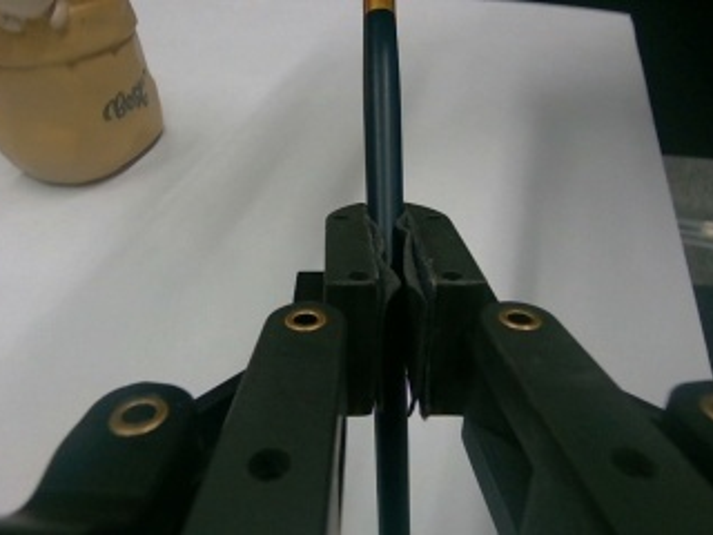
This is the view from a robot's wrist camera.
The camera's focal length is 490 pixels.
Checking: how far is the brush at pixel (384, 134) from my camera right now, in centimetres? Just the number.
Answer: 9.6
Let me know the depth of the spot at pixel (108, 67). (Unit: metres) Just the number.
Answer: 0.226
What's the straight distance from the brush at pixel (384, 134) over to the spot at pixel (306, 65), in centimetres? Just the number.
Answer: 29.1
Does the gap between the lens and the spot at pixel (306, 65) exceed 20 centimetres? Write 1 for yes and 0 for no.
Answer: 1
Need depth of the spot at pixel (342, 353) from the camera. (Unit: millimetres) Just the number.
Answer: 67
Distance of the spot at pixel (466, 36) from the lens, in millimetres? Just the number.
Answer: 395
